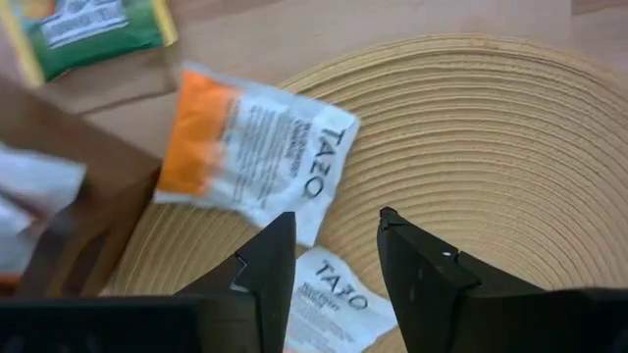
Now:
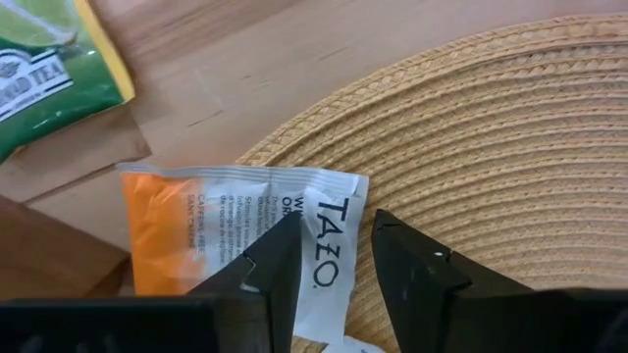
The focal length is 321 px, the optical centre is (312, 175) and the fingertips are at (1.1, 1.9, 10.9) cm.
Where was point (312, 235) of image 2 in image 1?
[311, 153]
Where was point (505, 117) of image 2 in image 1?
[435, 93]
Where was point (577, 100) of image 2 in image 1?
[477, 88]
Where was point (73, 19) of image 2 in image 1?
out of view
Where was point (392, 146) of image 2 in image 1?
[371, 101]
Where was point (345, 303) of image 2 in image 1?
[323, 215]
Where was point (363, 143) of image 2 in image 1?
[355, 95]
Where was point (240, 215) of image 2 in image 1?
[263, 124]
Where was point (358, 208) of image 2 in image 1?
[349, 140]
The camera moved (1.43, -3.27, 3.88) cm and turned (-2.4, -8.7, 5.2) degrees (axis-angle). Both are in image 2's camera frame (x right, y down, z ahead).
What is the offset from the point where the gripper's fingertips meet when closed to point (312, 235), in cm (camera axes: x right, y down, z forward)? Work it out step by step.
In image 1: (311, 153)
Lens distortion: small
Corrected for the turn = (311, 153) rotated by (2.4, 8.7, -5.2) degrees = (357, 137)
Parallax in y = 137 - 235 = -98 px
Pixels from centre = 137 - 175 = -38 px
Depth = (focal length · move down - pixels from centre · move ahead) / parallax = (321 · (-3.27) - (-38) · 3.88) / (-98) = (-1049.67 - (-147.44)) / (-98) = -902.23 / (-98) = 9.2 cm
Right of the camera = (x - centre x) · depth / focal length = (312 - 312) · 9.2 / 321 = 0.0 cm
Down from the camera = (y - centre y) · depth / focal length = (235 - 175) · 9.2 / 321 = 1.7 cm
From the fingertips = (right, down, depth) - fingertips = (0.0, 1.7, 9.2) - (1.1, 1.9, 10.9) = (-1.1, -0.2, -1.7) cm
Between the fingers? yes
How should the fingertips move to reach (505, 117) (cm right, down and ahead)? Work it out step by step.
In image 1: (435, 93)
Lens distortion: small
Corrected for the turn = (435, 93) rotated by (2.4, 8.7, -5.2) degrees = (487, 58)
Parallax in y = 58 - 117 = -59 px
Pixels from centre = 58 - 175 = -117 px
Depth = (focal length · move down - pixels from centre · move ahead) / parallax = (321 · (-3.27) - (-117) · 3.88) / (-59) = (-1049.67 - (-453.96)) / (-59) = -595.71 / (-59) = 10.1 cm
Right of the camera = (x - centre x) · depth / focal length = (505 - 312) · 10.1 / 321 = 6.1 cm
Down from the camera = (y - centre y) · depth / focal length = (117 - 175) · 10.1 / 321 = -1.8 cm
From the fingertips = (right, down, depth) - fingertips = (6.1, -1.8, 10.1) - (1.1, 1.9, 10.9) = (5.0, -3.7, -0.8) cm
Between the fingers? no
